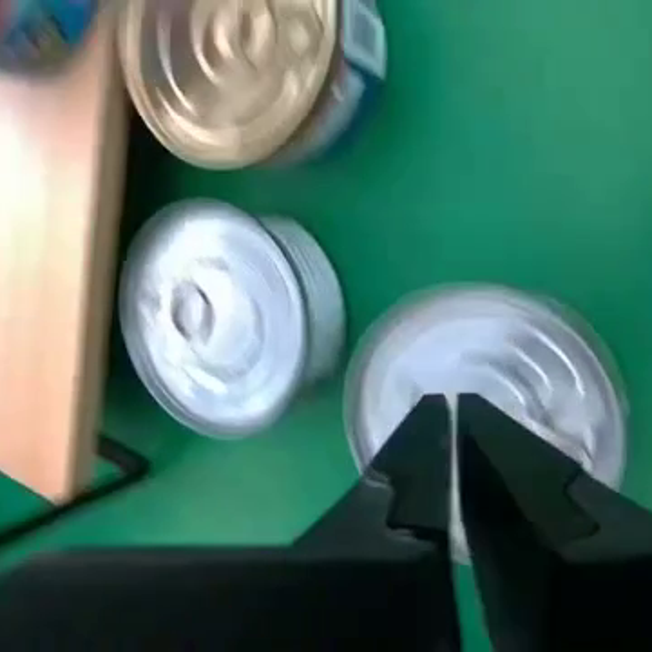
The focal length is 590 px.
### Could you tell me the width of the tin at <229, 292>? No need to be exact.
9 centimetres

